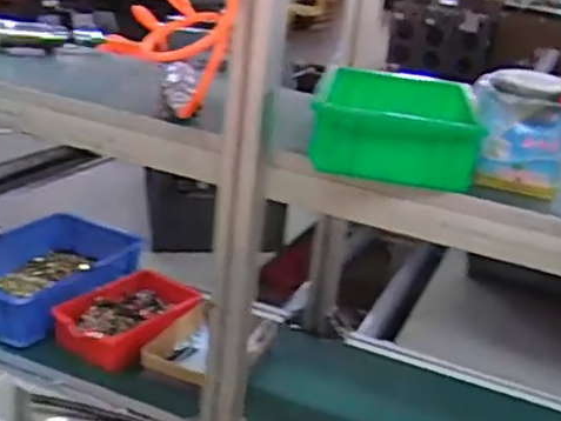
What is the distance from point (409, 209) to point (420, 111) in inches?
7.57

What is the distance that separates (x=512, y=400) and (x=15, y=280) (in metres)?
0.86

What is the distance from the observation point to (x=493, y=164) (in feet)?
2.32

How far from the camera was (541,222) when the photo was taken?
666 mm

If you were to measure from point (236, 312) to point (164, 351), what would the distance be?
318 mm

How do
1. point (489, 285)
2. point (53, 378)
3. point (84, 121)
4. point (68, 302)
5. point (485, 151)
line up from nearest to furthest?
point (485, 151) < point (84, 121) < point (53, 378) < point (68, 302) < point (489, 285)

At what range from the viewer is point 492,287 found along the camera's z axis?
4.987ft

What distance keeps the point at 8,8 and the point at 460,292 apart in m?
1.15

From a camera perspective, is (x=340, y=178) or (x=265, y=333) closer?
(x=340, y=178)

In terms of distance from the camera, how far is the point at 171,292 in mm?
1201

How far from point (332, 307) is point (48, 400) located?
0.46 metres

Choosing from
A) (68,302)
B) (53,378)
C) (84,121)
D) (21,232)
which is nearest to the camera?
(84,121)

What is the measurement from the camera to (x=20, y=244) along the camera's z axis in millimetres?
1306

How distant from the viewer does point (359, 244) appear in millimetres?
1824

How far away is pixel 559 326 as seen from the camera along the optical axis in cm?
145.9

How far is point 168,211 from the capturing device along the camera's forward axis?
1.39m

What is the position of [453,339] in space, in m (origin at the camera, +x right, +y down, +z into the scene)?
(0.401, 0.299, 1.618)

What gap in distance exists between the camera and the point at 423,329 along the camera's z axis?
1658mm

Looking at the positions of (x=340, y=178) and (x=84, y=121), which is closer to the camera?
(x=340, y=178)

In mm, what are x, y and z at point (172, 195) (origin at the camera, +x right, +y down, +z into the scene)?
(-206, -28, 1378)

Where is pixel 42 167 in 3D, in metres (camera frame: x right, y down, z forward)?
(-0.668, -0.121, 2.057)

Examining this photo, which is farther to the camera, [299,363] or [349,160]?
[299,363]

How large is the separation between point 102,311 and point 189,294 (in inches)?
5.50
